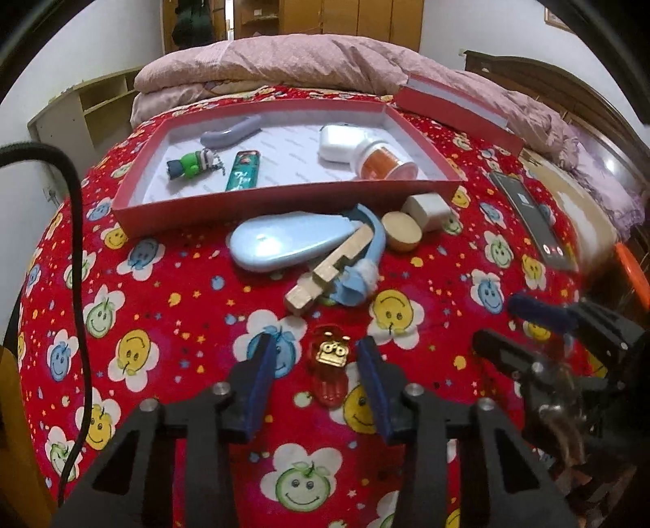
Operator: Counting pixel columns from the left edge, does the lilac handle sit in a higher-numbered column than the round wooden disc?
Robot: no
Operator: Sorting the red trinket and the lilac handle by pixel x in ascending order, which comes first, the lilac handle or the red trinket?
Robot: the lilac handle
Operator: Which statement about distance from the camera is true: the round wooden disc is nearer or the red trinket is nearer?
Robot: the red trinket is nearer
